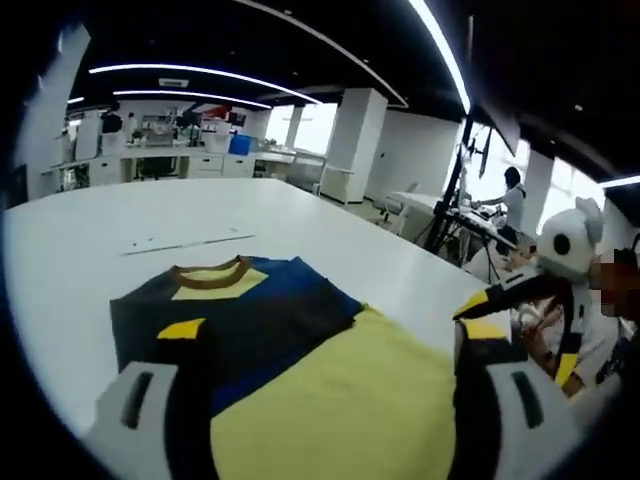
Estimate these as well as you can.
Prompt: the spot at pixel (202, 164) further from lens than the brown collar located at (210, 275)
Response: Yes.

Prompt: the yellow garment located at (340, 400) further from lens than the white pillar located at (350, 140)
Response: No.

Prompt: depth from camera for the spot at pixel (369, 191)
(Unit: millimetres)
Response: Approx. 5400 millimetres.

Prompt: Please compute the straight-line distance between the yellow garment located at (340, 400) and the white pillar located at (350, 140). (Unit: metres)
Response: Approx. 4.629 metres.

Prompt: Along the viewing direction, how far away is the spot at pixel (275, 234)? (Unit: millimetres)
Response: Approx. 486 millimetres.

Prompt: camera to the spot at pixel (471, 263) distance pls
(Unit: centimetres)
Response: Approx. 123.0 centimetres.

